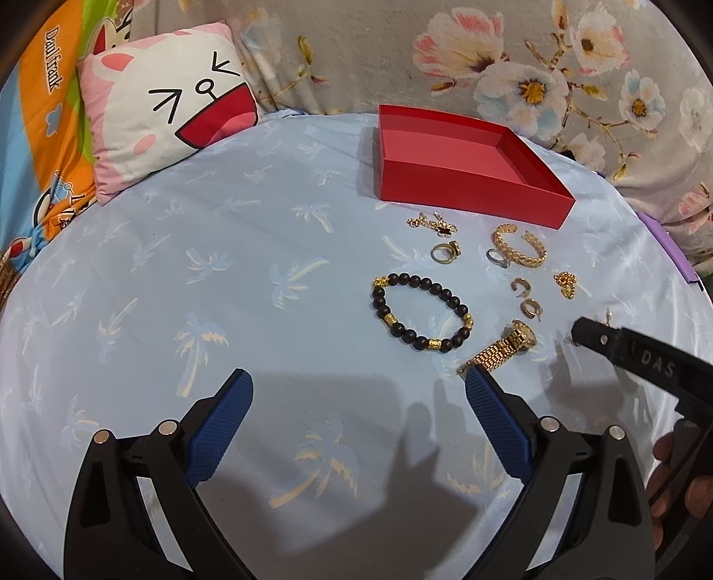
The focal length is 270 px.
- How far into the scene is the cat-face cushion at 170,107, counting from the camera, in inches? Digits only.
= 11.6
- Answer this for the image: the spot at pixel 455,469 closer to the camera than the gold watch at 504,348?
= Yes
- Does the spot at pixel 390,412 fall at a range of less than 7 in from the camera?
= Yes
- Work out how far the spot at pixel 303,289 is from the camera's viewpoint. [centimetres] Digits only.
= 18.4
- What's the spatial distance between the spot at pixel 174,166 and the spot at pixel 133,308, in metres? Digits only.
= 0.328
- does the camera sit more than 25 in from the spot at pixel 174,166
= No
